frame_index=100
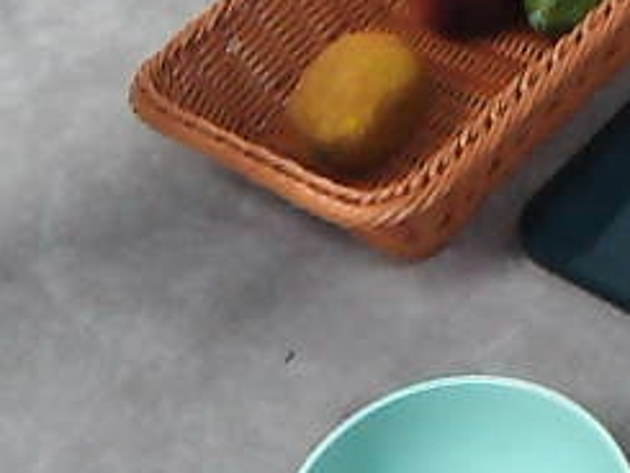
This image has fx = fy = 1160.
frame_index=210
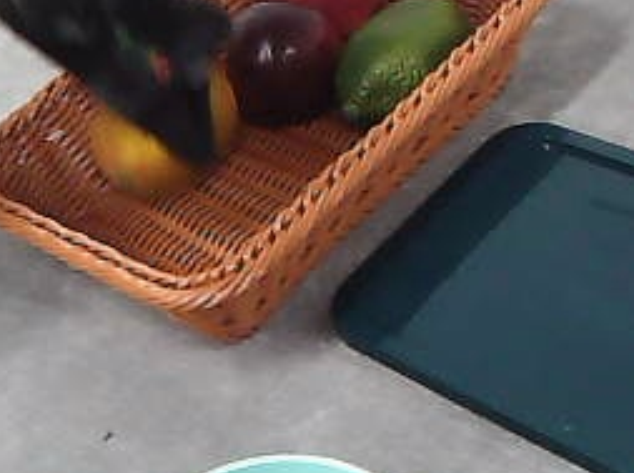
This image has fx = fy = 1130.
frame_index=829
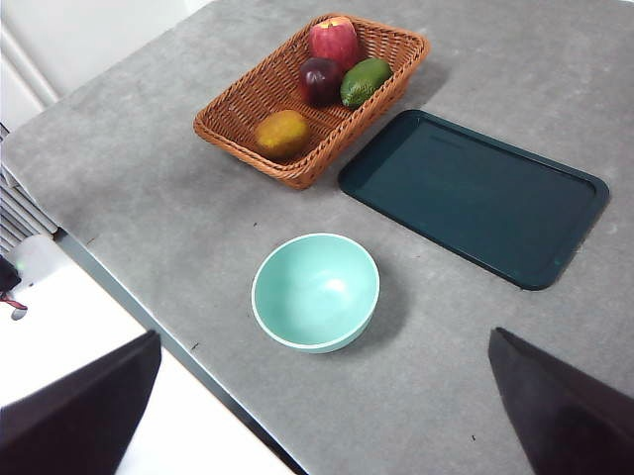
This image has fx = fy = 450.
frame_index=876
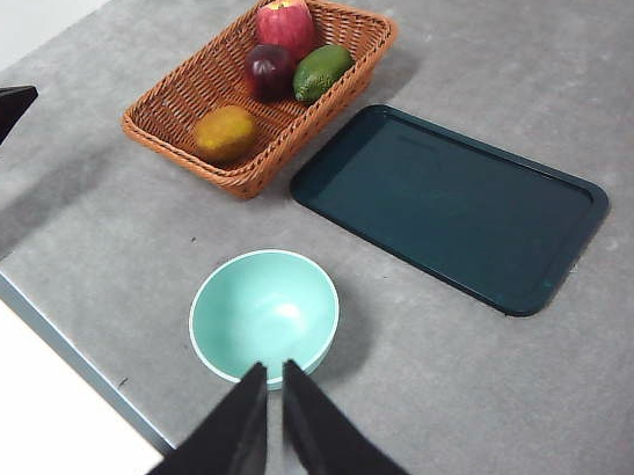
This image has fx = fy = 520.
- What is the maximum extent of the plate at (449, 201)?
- 26.9 centimetres
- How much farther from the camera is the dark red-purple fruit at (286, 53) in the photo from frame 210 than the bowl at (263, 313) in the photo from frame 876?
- 9.5 centimetres
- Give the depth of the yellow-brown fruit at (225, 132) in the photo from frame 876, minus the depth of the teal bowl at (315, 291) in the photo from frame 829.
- 7.8 centimetres
